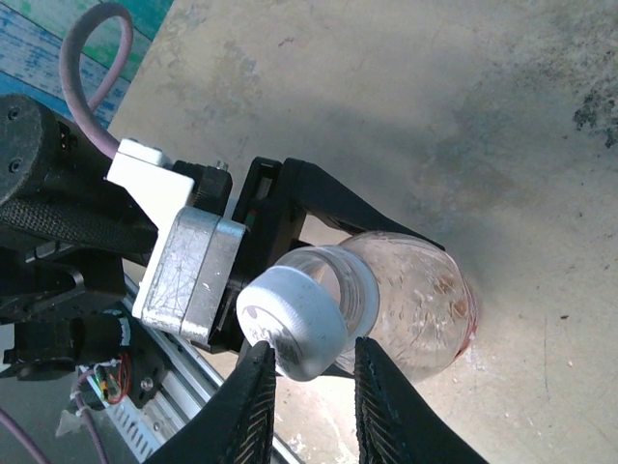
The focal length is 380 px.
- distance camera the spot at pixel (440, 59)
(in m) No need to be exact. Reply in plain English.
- The spot at pixel (440, 59) is at a depth of 0.37 meters.
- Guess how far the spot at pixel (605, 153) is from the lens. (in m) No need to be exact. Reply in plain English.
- By my estimate, the spot at pixel (605, 153) is 0.29 meters from the camera.
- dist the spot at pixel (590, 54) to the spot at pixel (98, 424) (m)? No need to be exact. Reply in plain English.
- Going straight from the spot at pixel (590, 54) to the spot at pixel (98, 424) covers 0.67 meters.
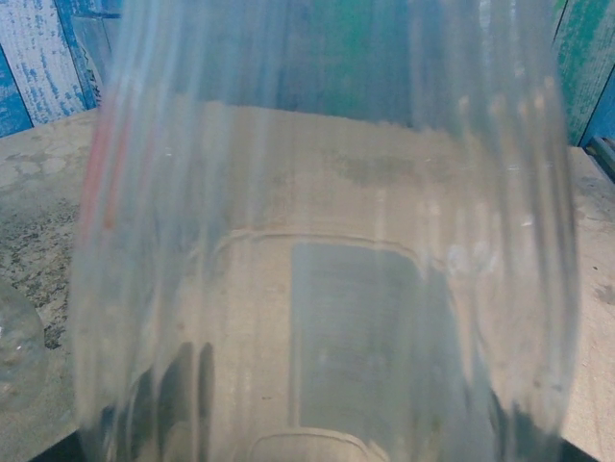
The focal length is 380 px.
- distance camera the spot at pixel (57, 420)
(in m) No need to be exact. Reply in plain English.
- The spot at pixel (57, 420) is at a depth of 0.17 meters.
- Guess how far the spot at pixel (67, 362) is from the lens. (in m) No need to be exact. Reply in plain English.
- By my estimate, the spot at pixel (67, 362) is 0.20 meters from the camera.
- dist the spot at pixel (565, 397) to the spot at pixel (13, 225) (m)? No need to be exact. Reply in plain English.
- Going straight from the spot at pixel (565, 397) to the spot at pixel (13, 225) covers 0.40 meters.
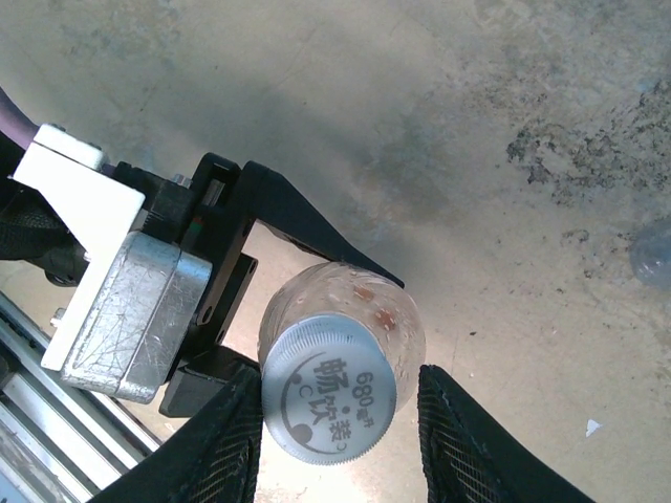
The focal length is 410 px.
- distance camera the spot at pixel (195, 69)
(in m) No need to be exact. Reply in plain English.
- The spot at pixel (195, 69) is at a depth of 0.39 meters.
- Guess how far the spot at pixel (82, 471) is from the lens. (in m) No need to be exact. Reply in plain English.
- By my estimate, the spot at pixel (82, 471) is 0.36 meters from the camera.
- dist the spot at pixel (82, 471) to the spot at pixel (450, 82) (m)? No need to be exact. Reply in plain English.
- Going straight from the spot at pixel (82, 471) to the spot at pixel (450, 82) covers 0.47 meters.
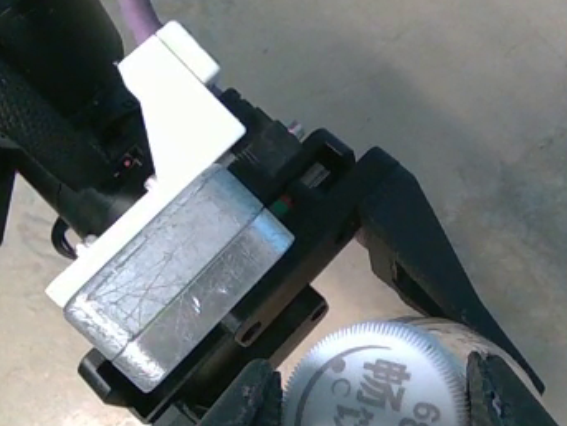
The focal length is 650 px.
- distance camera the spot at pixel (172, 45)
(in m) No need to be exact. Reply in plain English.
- The spot at pixel (172, 45) is at a depth of 0.15 meters.
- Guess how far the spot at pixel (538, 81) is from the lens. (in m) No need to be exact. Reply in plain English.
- By my estimate, the spot at pixel (538, 81) is 0.39 meters from the camera.
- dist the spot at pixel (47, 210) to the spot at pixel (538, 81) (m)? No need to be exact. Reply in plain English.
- Going straight from the spot at pixel (47, 210) to the spot at pixel (538, 81) covers 0.33 meters.
